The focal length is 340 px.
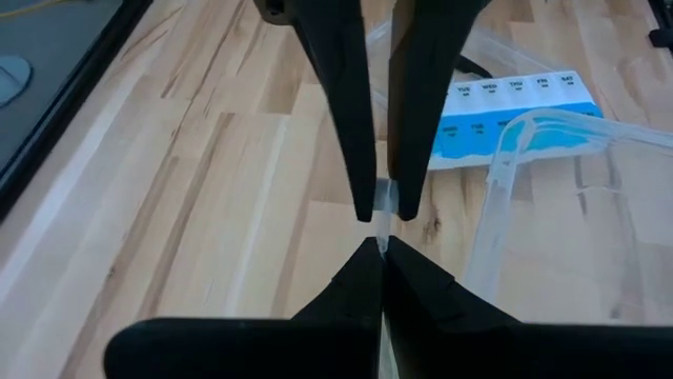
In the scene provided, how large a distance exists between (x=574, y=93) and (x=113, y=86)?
0.54 m

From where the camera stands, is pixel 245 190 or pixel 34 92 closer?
pixel 245 190

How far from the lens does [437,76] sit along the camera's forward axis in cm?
8.7

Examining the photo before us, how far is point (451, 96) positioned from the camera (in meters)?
0.34

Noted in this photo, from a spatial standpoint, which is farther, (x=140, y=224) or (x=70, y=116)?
(x=70, y=116)

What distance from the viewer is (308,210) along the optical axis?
1.122 feet

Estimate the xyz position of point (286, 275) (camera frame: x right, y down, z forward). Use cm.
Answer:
(-4.9, 7.5, 31.2)

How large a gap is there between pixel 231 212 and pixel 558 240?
315 mm

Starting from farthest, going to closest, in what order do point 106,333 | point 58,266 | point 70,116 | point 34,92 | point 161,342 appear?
point 34,92, point 70,116, point 58,266, point 106,333, point 161,342

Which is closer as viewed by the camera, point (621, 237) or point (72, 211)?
point (621, 237)

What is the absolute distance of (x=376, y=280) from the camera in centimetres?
7.3

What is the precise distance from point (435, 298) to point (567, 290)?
0.969 feet

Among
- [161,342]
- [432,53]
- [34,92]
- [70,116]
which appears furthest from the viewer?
[34,92]

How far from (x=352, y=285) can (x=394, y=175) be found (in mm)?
39

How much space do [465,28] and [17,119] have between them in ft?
6.84

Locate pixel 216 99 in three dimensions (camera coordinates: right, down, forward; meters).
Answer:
(-0.154, -0.116, 0.423)

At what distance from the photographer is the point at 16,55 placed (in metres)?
1.73

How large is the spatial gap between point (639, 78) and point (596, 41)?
0.07 metres

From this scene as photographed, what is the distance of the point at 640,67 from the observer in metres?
0.41

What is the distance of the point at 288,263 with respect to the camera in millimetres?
317

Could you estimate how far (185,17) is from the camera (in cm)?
50.8

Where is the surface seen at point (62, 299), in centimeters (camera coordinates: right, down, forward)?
(-25.7, 9.9, 31.2)

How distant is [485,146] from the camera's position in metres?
0.31
